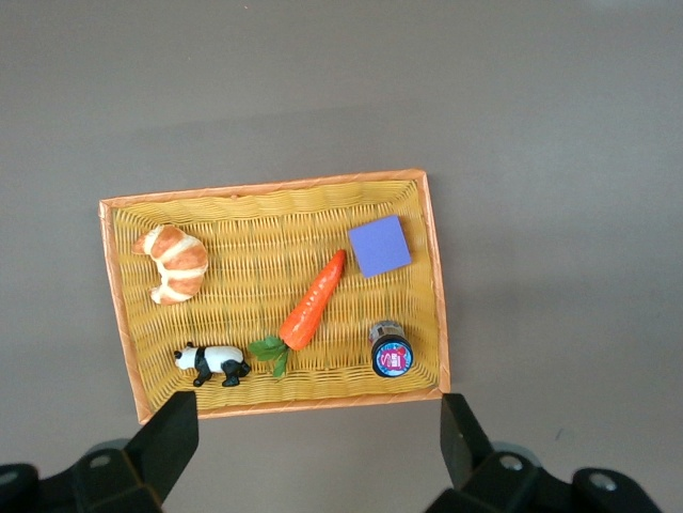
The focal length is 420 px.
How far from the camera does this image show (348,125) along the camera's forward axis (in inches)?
21.41

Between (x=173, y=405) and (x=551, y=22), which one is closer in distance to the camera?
(x=173, y=405)

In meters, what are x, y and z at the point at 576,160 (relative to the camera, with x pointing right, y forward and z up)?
(0.310, 0.549, 0.134)

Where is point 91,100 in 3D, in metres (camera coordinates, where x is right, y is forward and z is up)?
(-0.333, 0.538, 0.210)

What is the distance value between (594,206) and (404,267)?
0.27 m

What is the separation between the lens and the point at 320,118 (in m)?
0.54

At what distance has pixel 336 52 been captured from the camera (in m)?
0.54

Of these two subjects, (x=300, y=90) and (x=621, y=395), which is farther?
(x=621, y=395)

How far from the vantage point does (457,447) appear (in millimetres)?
126

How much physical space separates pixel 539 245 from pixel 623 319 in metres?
0.16

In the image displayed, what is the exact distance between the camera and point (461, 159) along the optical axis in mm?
549

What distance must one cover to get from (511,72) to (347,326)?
1.311 feet

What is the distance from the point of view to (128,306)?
1.681 ft

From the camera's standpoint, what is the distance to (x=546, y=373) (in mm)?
577

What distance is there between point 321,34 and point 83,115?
33.0 centimetres

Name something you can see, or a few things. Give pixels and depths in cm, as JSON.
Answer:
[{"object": "orange-yellow tray", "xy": [267, 187], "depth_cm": 48.7}]

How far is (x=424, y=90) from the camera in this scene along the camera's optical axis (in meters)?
0.54

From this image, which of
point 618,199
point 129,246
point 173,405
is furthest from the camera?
point 618,199
